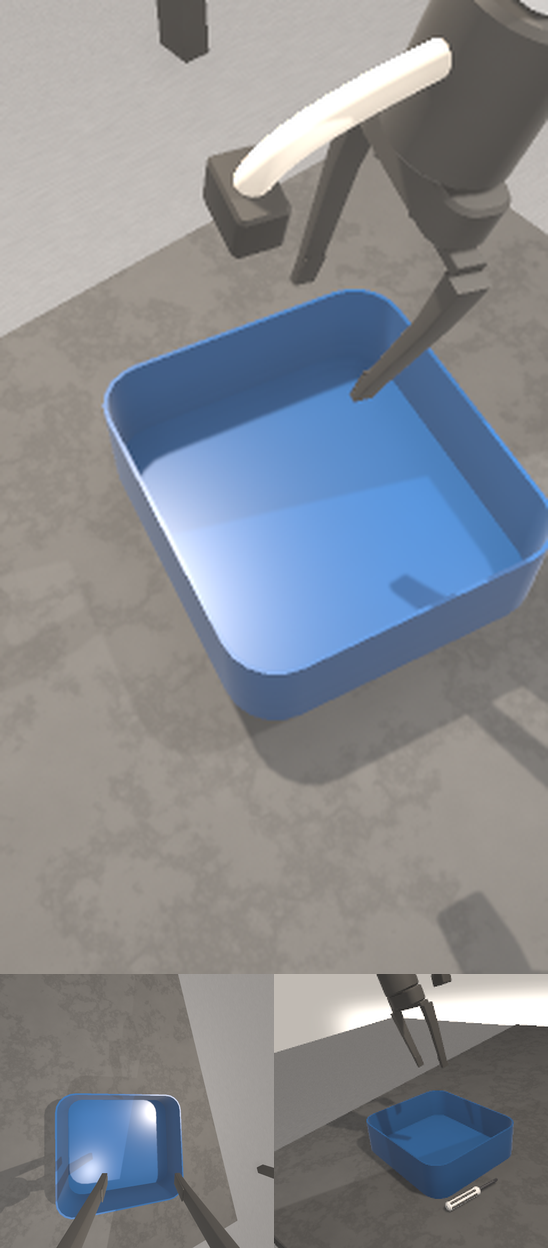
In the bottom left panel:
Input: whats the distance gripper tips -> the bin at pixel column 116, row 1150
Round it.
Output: ~19 cm
